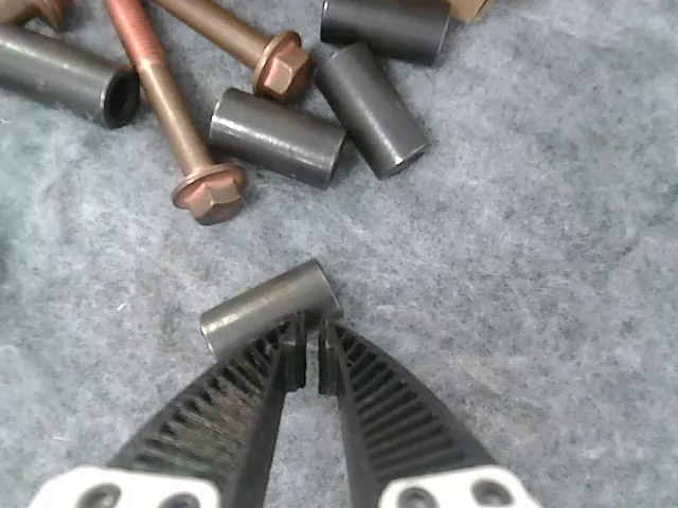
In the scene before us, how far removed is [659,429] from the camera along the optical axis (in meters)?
0.139

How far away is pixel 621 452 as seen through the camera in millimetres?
137

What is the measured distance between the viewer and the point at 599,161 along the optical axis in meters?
0.146

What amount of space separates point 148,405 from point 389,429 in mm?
76

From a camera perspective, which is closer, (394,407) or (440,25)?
(394,407)

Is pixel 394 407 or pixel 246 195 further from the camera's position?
pixel 246 195

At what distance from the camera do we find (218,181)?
0.409 ft

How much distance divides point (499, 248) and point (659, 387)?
62 millimetres

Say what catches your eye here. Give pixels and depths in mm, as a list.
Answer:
- dark sleeve (271, 304): 128 mm

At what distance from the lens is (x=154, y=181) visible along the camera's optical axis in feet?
0.453

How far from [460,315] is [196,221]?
81 millimetres

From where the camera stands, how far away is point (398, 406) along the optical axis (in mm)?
99

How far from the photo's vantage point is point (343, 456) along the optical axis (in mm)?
133

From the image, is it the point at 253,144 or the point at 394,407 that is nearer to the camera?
the point at 394,407

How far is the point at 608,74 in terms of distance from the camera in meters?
0.149

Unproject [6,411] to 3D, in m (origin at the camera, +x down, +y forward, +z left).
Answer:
(0.043, 0.130, 0.094)

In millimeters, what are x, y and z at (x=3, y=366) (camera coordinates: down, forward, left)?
(31, 131, 95)

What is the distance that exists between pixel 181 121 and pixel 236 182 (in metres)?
0.023
